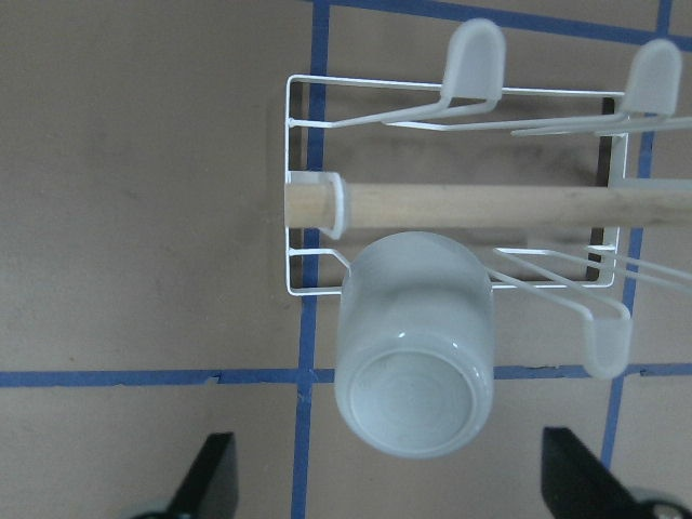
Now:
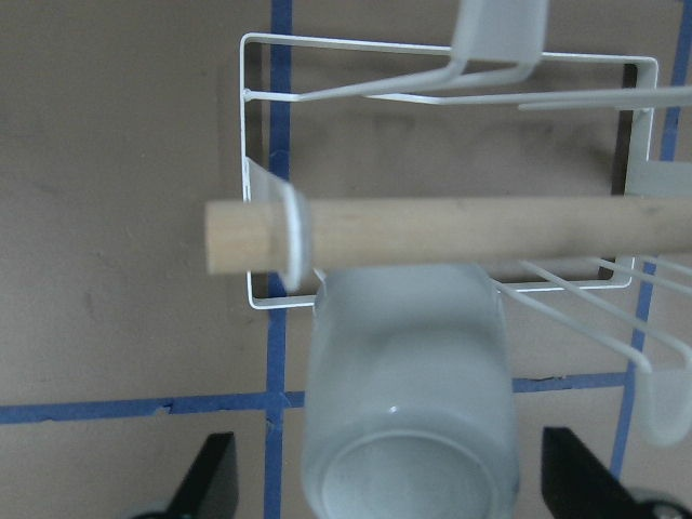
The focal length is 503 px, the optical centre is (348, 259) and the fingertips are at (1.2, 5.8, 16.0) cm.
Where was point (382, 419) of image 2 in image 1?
[394, 341]
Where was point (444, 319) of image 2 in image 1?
[441, 281]
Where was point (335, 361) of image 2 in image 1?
[361, 308]
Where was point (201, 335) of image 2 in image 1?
[247, 318]
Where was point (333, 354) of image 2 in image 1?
[359, 304]
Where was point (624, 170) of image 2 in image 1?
[605, 185]
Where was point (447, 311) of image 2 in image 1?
[443, 276]
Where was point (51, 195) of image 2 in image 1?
[133, 200]
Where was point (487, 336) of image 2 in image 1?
[473, 296]
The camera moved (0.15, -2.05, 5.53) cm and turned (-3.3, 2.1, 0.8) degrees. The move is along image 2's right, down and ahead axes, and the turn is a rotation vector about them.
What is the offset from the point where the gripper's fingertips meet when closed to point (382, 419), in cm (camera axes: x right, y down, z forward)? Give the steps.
In image 1: (394, 341)
Lens distortion: small
Corrected for the turn = (394, 341) rotated by (3.3, -2.1, -0.8) degrees = (376, 311)
Shift in y = 311 - 419 = -108 px
Pixels from centre = 311 - 259 = 52 px
Depth = (focal length · move down - pixels from centre · move ahead) / shift = (503 · (-2.05) - 52 · 5.53) / (-108) = (-1031.15 - 287.56) / (-108) = -1318.71 / (-108) = 12.2 cm
Right of the camera = (x - centre x) · depth / focal length = (382 - 348) · 12.2 / 503 = 0.8 cm
Down from the camera = (y - centre y) · depth / focal length = (419 - 259) · 12.2 / 503 = 3.9 cm
From the fingertips = (right, down, depth) - fingertips = (0.8, 3.9, 12.2) - (1.2, 5.8, 16.0) = (-0.4, -1.9, -3.8) cm
Between the fingers? no
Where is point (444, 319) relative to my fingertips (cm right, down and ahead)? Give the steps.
In image 1: (441, 281)
Lens distortion: small
Corrected for the turn = (441, 281) rotated by (3.3, -2.1, -0.8) degrees = (422, 251)
Shift in y = 251 - 319 = -68 px
Pixels from centre = 251 - 259 = -8 px
Depth = (focal length · move down - pixels from centre · move ahead) / shift = (503 · (-2.05) - (-8) · 5.53) / (-68) = (-1031.15 - (-44.24)) / (-68) = -986.91 / (-68) = 14.5 cm
Right of the camera = (x - centre x) · depth / focal length = (444 - 348) · 14.5 / 503 = 2.8 cm
Down from the camera = (y - centre y) · depth / focal length = (319 - 259) · 14.5 / 503 = 1.7 cm
From the fingertips = (right, down, depth) - fingertips = (2.8, 1.7, 14.5) - (1.2, 5.8, 16.0) = (1.6, -4.1, -1.5) cm
Between the fingers? no
